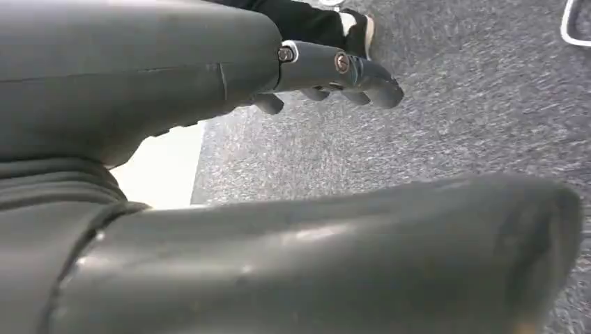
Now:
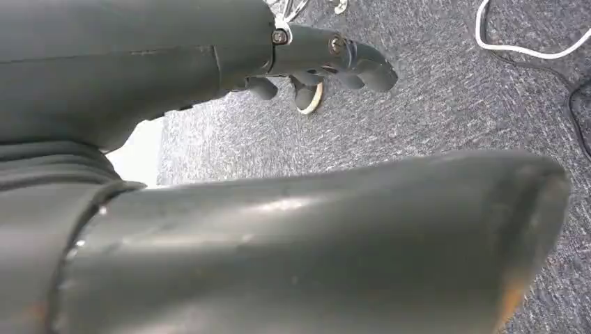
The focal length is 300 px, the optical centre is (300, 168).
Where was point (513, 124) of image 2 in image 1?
[589, 136]
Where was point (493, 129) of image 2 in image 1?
[565, 138]
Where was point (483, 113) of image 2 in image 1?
[554, 119]
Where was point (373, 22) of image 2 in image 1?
[438, 5]
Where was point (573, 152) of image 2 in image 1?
out of view
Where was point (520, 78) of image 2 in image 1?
out of view
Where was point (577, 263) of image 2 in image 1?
out of view
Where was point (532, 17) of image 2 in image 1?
out of view
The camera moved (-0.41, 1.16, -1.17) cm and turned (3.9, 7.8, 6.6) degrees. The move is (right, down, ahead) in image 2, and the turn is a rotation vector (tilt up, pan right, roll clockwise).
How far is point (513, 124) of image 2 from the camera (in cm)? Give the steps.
In image 1: (589, 136)
Lens distortion: small
Without the rotation = (589, 136) rotated by (-3.9, -7.8, -6.6) degrees = (514, 132)
Shift in y = 132 - 124 = 8 px, too small to triangulate
Depth ≈ 40.3 cm
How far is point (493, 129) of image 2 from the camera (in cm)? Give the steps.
In image 1: (565, 138)
Lens distortion: small
Without the rotation = (565, 138) rotated by (-3.9, -7.8, -6.6) degrees = (495, 136)
Shift in y = 136 - 129 = 7 px, too small to triangulate
Depth ≈ 41.7 cm
